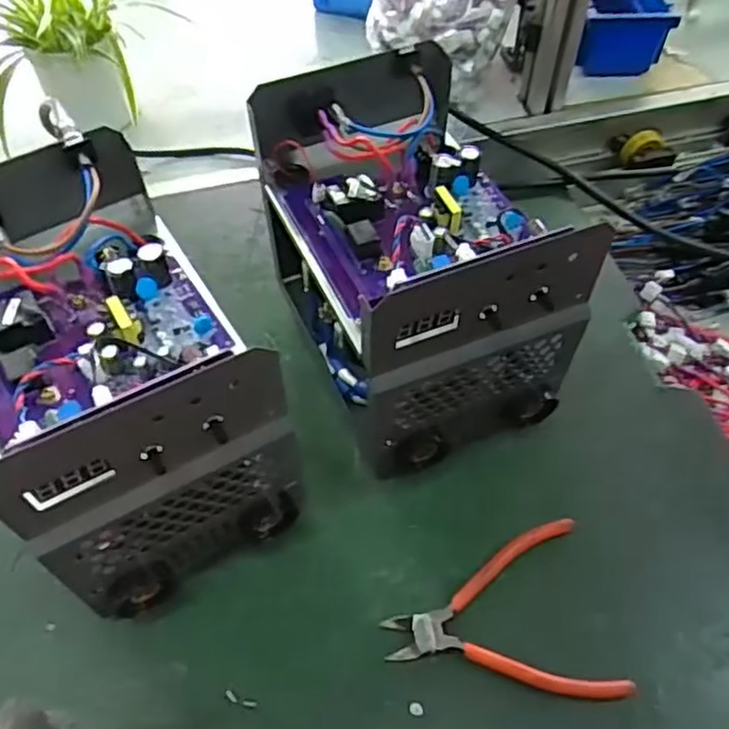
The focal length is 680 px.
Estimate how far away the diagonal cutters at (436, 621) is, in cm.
43.0
